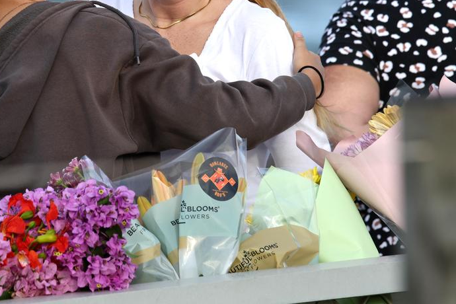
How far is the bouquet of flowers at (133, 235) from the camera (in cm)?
1041.6
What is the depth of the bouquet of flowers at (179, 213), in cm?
1043.2
